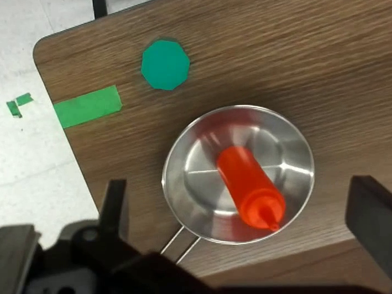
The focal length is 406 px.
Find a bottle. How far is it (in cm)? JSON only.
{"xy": [248, 184], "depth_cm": 31.8}
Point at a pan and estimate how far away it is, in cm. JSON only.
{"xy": [195, 173], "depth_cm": 39.1}
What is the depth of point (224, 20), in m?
0.349
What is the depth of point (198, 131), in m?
0.367
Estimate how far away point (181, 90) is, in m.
0.371
